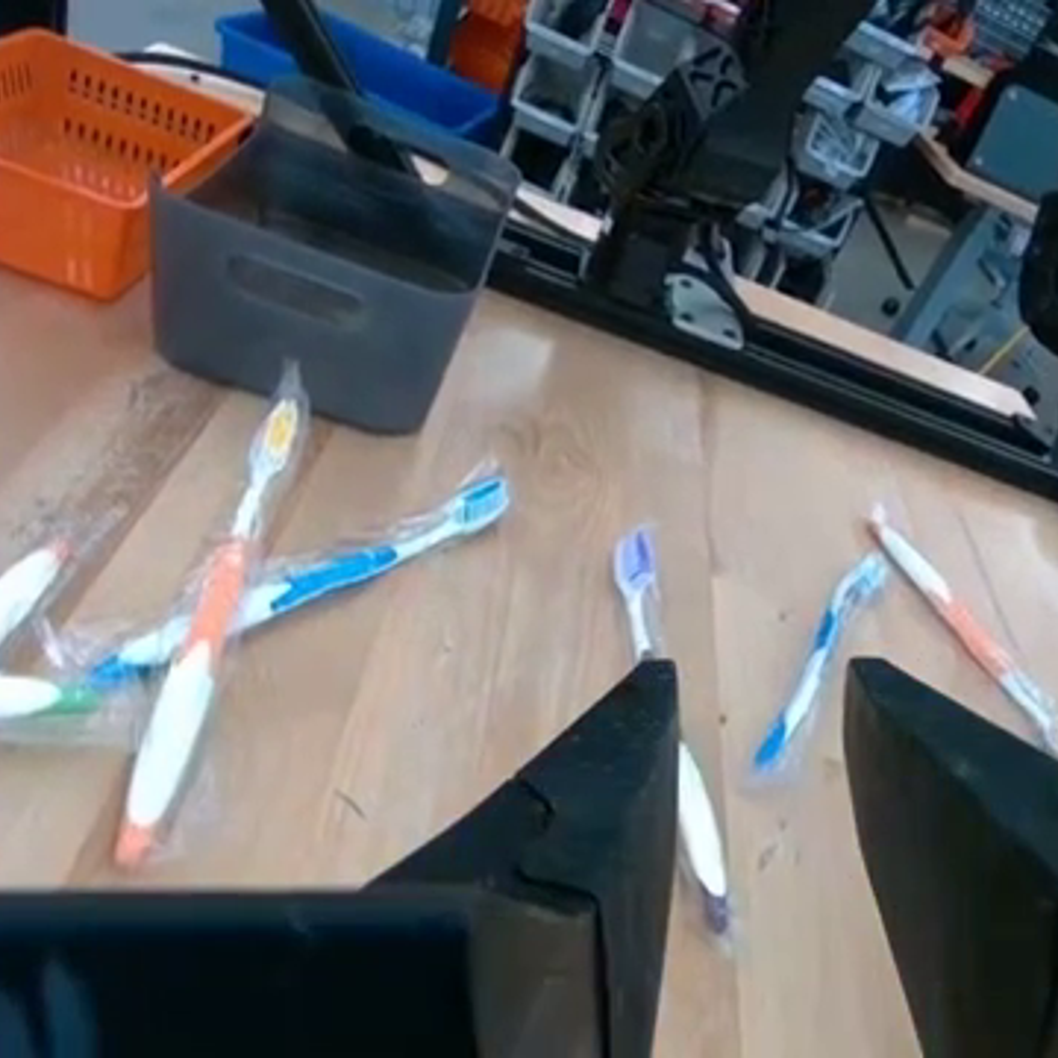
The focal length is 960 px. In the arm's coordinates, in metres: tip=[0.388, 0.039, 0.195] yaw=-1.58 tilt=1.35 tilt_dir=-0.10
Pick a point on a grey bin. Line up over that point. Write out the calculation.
Grey bin: at (321, 280)
Going straight down, the gripper lands: below the picture
Offset right in the picture ~ -0.123 m
Offset up in the picture ~ 0.302 m
Picture right, in the arm's axes = (cos(yaw), sin(yaw)) = (cos(-1.58), sin(-1.58)) = (-0.009, -1.000)
Picture up, in the arm's axes = (-sin(yaw), cos(yaw)) = (1.000, -0.009)
Move = offset right * picture right + offset up * picture up = -0.123 * (-0.009, -1.000) + 0.302 * (1.000, -0.009) = (0.303, 0.120) m
Target = tip + move = (0.388, 0.039) + (0.303, 0.120) = (0.691, 0.159) m
Length of the move = sqrt(0.303**2 + 0.120**2) = 0.326 m
Lined up before moving (within 0.02 m)? 0.326 >= 0.02, so no
